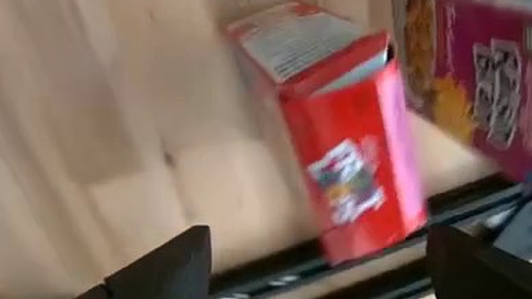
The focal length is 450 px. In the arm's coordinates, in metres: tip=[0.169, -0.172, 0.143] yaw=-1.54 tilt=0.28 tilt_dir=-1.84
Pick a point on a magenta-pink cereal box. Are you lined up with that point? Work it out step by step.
Magenta-pink cereal box: pixel (528, 55)
Where the gripper would land: (227, 82)
Error right in the image ≈ 0.098 m
Error up in the image ≈ 0.030 m
Image right, in the arm's axes = (cos(yaw), sin(yaw)) = (cos(-1.54), sin(-1.54)) = (0.031, -1.000)
Image up, in the arm's axes = (-sin(yaw), cos(yaw)) = (1.000, 0.031)
Move = error right * image right + error up * image up = 0.098 * (0.031, -1.000) + 0.030 * (1.000, 0.031) = (0.033, -0.097) m
Target = tip + move = (0.169, -0.172) + (0.033, -0.097) = (0.202, -0.269) m
Distance to move = sqrt(0.033^2 + (-0.097)^2) = 0.102 m
Lined up (within 0.02 m)? 0.102 >= 0.02, so no
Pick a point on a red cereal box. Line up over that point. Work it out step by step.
Red cereal box: pixel (320, 68)
Where the gripper would land: (227, 82)
Error right in the image ≈ 0.010 m
Error up in the image ≈ 0.034 m
Image right, in the arm's axes = (cos(yaw), sin(yaw)) = (cos(-1.54), sin(-1.54)) = (0.031, -1.000)
Image up, in the arm's axes = (-sin(yaw), cos(yaw)) = (1.000, 0.031)
Move = error right * image right + error up * image up = 0.010 * (0.031, -1.000) + 0.034 * (1.000, 0.031) = (0.034, -0.009) m
Target = tip + move = (0.169, -0.172) + (0.034, -0.009) = (0.203, -0.181) m
Distance to move = sqrt(0.034^2 + (-0.009)^2) = 0.035 m
Lined up before moving (within 0.02 m)? 0.035 >= 0.02, so no
